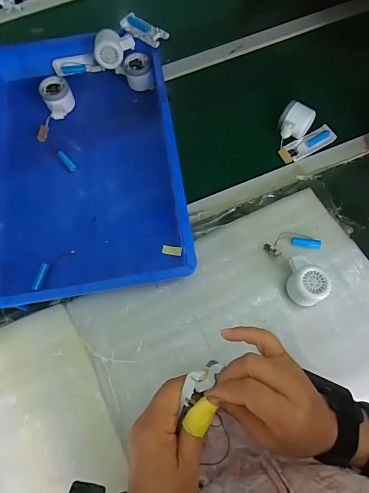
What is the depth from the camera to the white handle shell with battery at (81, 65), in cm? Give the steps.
Edges: (53, 68), (97, 62)
Actual span across the view: about 9.8 cm
Span in the image = sqrt((97 - 53)^2 + (68 - 62)^2) = 44 px
Focal length: about 330 px
Distance from the camera = focal length * actual span / span in the image = 330 * 9.8 / 44 = 73.5 cm
